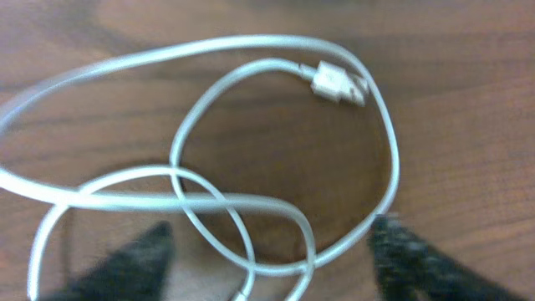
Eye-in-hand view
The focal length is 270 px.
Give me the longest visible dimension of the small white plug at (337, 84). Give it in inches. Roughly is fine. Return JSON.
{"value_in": 1}

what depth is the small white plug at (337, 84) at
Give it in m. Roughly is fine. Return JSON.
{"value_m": 0.14}

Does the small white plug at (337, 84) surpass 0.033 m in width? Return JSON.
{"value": false}

